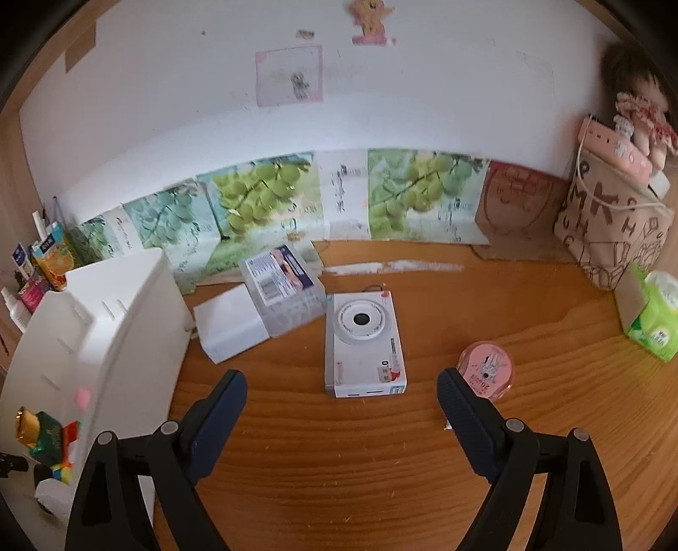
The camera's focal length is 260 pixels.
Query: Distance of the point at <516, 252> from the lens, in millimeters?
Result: 283 millimeters, roughly.
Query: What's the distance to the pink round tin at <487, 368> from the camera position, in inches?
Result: Estimated at 6.6 inches.
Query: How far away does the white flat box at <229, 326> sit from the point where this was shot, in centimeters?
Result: Roughly 19.4 centimeters.
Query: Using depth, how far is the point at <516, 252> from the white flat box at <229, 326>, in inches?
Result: Straight line: 13.4 inches.
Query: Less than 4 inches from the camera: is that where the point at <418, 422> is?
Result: no
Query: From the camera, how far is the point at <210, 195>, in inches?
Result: It's about 11.4 inches away.
